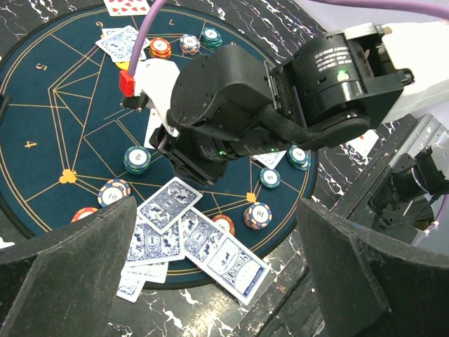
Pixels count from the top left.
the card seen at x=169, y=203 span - 3.3 inches.
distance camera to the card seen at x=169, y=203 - 16.6 inches.
